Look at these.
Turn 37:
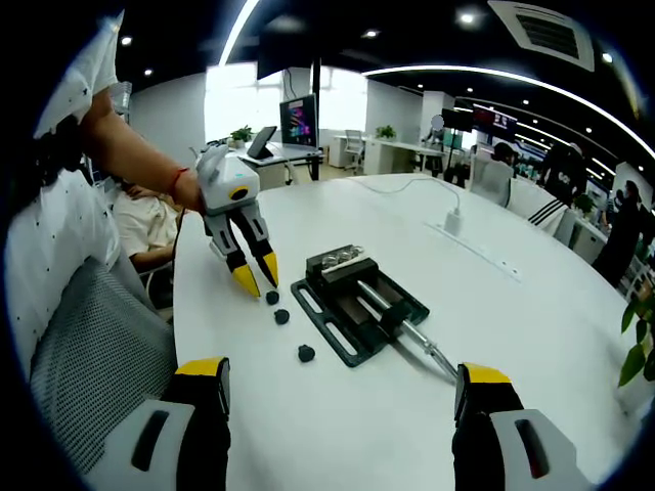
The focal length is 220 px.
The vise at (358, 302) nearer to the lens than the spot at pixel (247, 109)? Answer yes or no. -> yes
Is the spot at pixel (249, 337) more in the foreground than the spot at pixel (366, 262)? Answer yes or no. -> yes
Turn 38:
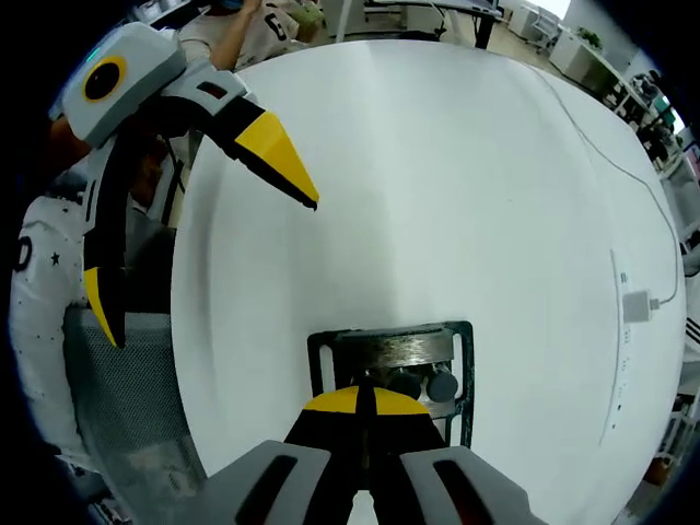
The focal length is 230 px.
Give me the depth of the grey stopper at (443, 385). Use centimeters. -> 11.5 cm
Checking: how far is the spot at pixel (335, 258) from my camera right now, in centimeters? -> 19.7 cm
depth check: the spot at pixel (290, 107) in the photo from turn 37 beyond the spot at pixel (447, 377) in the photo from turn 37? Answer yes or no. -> yes
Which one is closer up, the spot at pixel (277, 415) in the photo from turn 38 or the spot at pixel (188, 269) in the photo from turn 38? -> the spot at pixel (277, 415) in the photo from turn 38
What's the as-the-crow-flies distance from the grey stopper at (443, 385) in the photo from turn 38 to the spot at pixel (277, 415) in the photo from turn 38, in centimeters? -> 15.5 cm
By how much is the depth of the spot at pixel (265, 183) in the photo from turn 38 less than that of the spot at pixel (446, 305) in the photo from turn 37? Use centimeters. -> 7.4 cm
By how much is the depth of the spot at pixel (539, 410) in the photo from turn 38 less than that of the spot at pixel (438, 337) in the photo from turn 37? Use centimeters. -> 8.7 cm
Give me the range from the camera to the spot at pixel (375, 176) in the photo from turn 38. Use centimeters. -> 20.6 cm
